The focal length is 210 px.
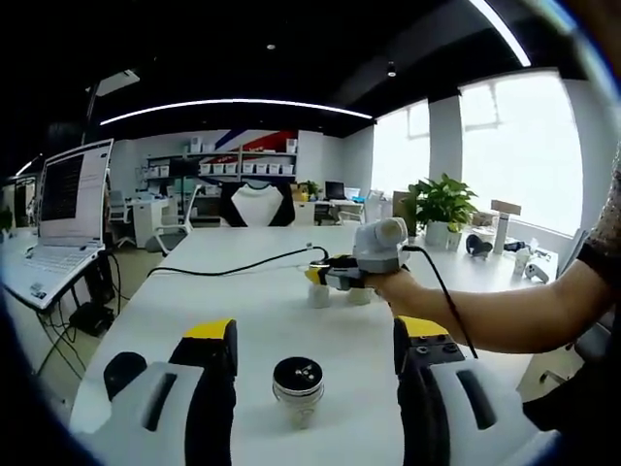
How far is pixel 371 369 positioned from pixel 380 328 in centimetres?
10.5

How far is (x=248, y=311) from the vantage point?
0.362 meters

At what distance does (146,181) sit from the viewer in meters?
3.868

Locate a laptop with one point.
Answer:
(66, 200)

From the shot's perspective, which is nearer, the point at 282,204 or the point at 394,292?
the point at 394,292

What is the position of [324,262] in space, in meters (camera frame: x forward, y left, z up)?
(0.404, -0.015, -0.062)

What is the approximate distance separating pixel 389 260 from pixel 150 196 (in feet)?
13.670

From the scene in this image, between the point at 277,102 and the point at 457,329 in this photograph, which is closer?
the point at 457,329

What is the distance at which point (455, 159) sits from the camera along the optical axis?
7.125 feet

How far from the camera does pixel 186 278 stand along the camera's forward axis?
0.451 meters

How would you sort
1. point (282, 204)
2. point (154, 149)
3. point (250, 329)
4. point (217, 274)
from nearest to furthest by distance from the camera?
point (250, 329) → point (217, 274) → point (282, 204) → point (154, 149)

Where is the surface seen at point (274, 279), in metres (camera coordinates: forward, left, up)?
(0.514, 0.112, -0.125)

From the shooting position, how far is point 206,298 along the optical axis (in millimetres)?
379

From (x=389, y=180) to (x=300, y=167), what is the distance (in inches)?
94.29

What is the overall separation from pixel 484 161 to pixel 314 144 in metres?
4.240

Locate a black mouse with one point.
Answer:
(124,369)

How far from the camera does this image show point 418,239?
1023mm

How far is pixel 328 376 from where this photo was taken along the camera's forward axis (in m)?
0.224

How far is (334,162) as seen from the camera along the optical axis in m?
5.378
